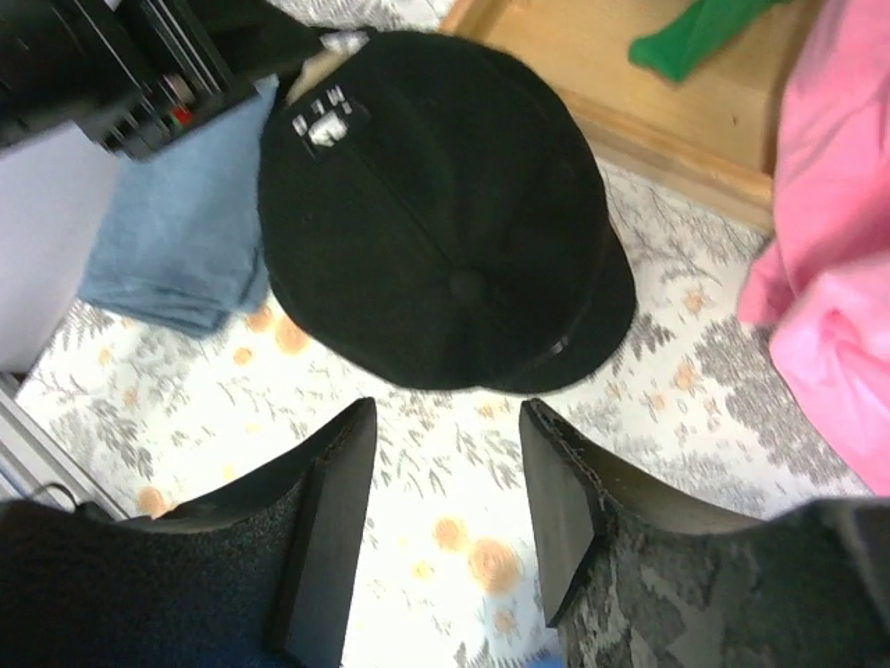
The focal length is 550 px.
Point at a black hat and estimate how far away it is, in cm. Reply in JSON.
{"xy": [442, 247], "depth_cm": 22.4}
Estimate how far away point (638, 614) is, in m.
0.060
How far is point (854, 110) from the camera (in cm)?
32.5
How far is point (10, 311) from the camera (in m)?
0.582
